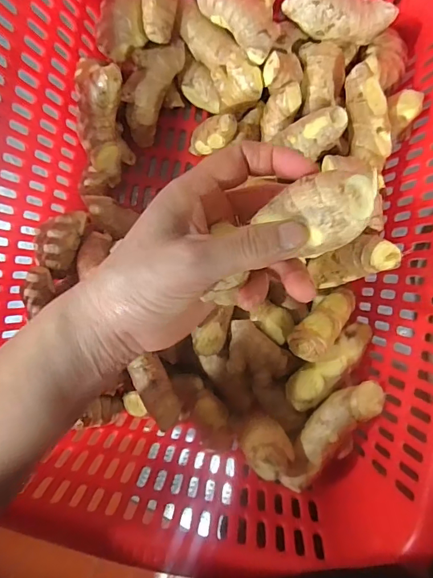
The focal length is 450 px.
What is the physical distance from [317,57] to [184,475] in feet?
1.04

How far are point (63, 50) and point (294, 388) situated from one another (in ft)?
1.01

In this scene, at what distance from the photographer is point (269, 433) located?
1.004 ft

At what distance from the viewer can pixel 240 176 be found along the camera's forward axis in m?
0.23

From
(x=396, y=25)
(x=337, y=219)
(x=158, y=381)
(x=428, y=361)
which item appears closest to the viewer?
(x=337, y=219)

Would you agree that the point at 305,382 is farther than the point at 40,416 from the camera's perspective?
Yes

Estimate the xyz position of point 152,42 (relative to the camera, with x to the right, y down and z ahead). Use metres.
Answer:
(-0.049, -0.189, 0.340)

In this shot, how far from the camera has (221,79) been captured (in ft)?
1.10

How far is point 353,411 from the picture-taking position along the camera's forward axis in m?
0.30

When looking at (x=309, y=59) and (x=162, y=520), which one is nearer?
(x=162, y=520)

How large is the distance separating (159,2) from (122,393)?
11.51 inches

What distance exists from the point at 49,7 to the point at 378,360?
0.35 meters

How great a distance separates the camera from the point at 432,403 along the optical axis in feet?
0.88

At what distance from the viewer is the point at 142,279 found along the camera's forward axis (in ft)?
0.66

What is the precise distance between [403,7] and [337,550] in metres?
0.38

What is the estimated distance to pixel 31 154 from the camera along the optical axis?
329mm

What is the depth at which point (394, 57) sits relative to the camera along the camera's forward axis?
33.1 cm

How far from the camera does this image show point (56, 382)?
21.6cm

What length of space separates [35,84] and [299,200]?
227 mm

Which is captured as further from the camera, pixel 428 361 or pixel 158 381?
pixel 158 381

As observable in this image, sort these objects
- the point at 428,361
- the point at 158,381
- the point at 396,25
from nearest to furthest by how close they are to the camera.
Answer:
the point at 428,361, the point at 158,381, the point at 396,25

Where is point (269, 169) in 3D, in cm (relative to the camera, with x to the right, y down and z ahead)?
(2.7, -6.2, 23.0)

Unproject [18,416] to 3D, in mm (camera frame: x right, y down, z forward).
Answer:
(-94, 60, 213)
